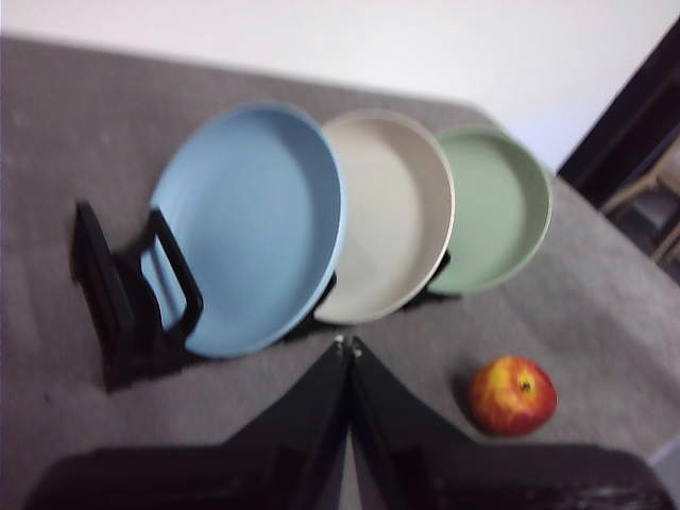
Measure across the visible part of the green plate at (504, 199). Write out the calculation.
Physical size ~ 18.3 cm
Edges: (487, 287), (496, 130)
Apparent size = sqrt((496 - 487)**2 + (287 - 130)**2) = 157 px
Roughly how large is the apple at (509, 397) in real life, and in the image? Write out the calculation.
Physical size ~ 7.6 cm
Edges: (477, 421), (544, 372)
Apparent size = sqrt((544 - 477)**2 + (421 - 372)**2) = 83 px
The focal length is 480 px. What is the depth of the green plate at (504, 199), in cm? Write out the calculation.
Distance = focal length * physical size / apparent size = 480 * 18.3 / 157 = 55.9 cm
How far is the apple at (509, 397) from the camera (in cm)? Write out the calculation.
Distance = focal length * physical size / apparent size = 480 * 7.6 / 83 = 44.0 cm
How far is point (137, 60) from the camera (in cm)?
67.8
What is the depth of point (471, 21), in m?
0.950
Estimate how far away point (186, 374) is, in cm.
37.8
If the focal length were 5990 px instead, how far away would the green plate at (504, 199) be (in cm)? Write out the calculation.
Distance = focal length * physical size / apparent size = 5990 * 18.3 / 157 = 698.2 cm
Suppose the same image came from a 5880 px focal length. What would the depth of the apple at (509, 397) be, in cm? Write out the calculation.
Distance = focal length * physical size / apparent size = 5880 * 7.6 / 83 = 538.4 cm
